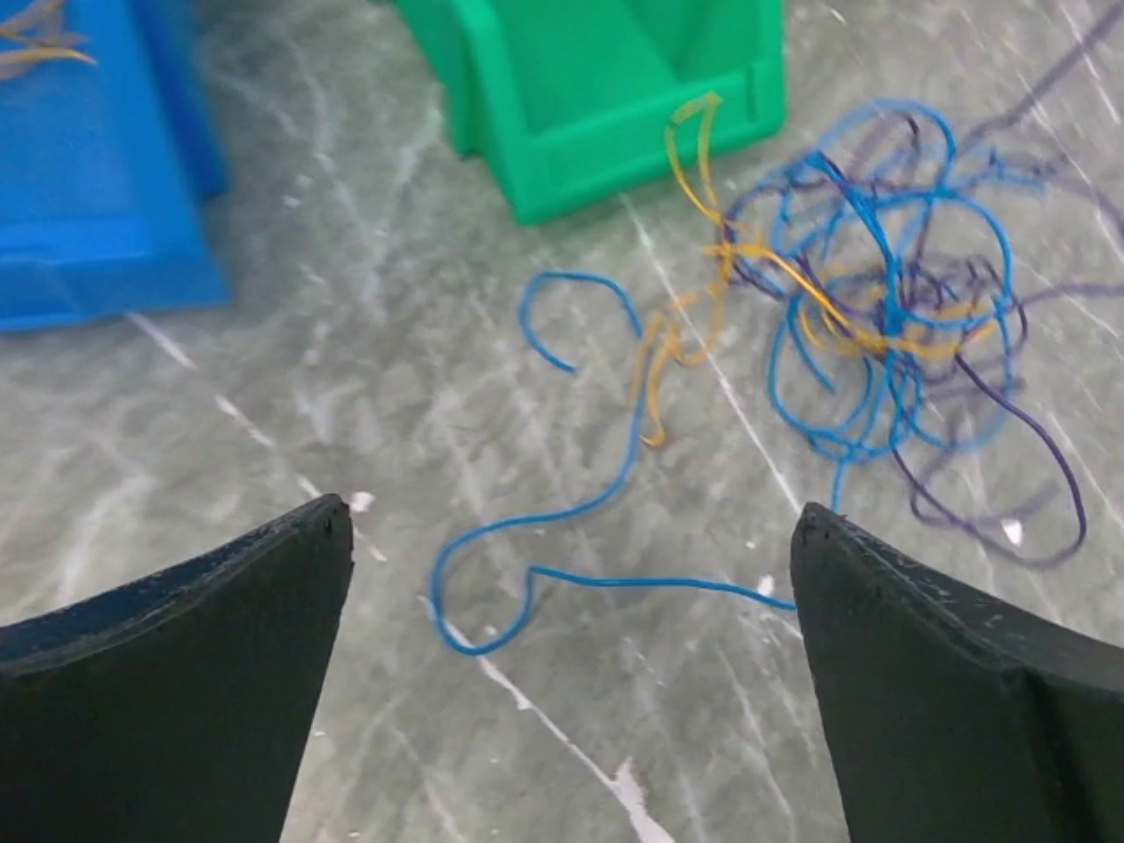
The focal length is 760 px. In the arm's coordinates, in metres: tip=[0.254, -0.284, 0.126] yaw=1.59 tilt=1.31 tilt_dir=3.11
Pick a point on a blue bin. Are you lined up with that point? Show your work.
Blue bin: at (37, 176)
Spot straight below the gripper: (522, 613)
Error right in the picture ≈ -0.181 m
Error up in the picture ≈ 0.144 m
Picture right, in the arm's axes = (cos(yaw), sin(yaw)) = (cos(1.59), sin(1.59)) = (-0.019, 1.000)
Picture up, in the arm's axes = (-sin(yaw), cos(yaw)) = (-1.000, -0.019)
Move = error right · picture right + error up · picture up = -0.181 · (-0.019, 1.000) + 0.144 · (-1.000, -0.019) = (-0.141, -0.184) m
New position = tip + move = (0.254, -0.284) + (-0.141, -0.184) = (0.113, -0.468) m
Distance to move = √((-0.141)² + (-0.184)²) = 0.232 m
Lined up (within 0.02 m)? 0.232 ≥ 0.02, so no
